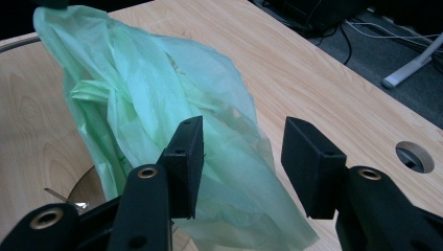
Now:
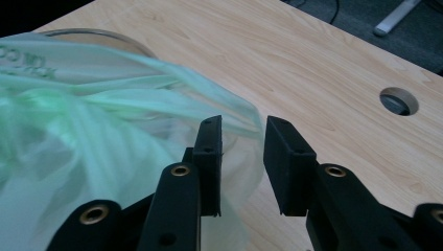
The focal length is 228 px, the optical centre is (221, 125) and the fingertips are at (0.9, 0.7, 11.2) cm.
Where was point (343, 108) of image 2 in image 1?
[358, 154]
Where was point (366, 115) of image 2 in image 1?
[381, 165]
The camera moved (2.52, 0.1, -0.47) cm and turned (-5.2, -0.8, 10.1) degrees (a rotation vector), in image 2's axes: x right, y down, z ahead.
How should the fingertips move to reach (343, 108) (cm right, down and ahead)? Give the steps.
Match in image 1: (358, 154)
Lens distortion: small
Corrected for the turn = (358, 154) rotated by (5.2, 0.8, -10.1) degrees = (363, 109)
Parallax in x = 363 − 343 = 20 px
Pixels from centre = 363 − 221 = 142 px
Depth = (focal length × move right − pixels from centre × move ahead) / parallax = (228 × 2.52 − 142 × (-0.47)) / 20 = (574.56 − (-66.74)) / 20 = 641.3 / 20 = 32.1 cm
Right of the camera = (x − centre x) × depth / focal length = (343 − 221) × 32.1 / 228 = 17.2 cm
Down from the camera = (y − centre y) × depth / focal length = (108 − 125) × 32.1 / 228 = -2.4 cm
From the fingertips = (right, down, depth) − fingertips = (17.2, -2.4, 32.1) − (0.9, 0.7, 11.2) = (16.3, -3.1, 20.9) cm
Between the fingers? no
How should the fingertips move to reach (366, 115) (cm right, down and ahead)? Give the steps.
Match in image 1: (381, 165)
Lens distortion: small
Corrected for the turn = (381, 165) rotated by (5.2, 0.8, -10.1) degrees = (388, 115)
Parallax in x = 388 − 366 = 22 px
Pixels from centre = 388 − 221 = 167 px
Depth = (focal length × move right − pixels from centre × move ahead) / parallax = (228 × 2.52 − 167 × (-0.47)) / 22 = (574.56 − (-78.49)) / 22 = 653.05 / 22 = 29.7 cm
Right of the camera ≈ 19.1 cm
Down from the camera ≈ -1.3 cm
From the fingertips = (right, down, depth) − fingertips = (19.1, -1.3, 29.7) − (0.9, 0.7, 11.2) = (18.2, -2.0, 18.5) cm
Between the fingers? no
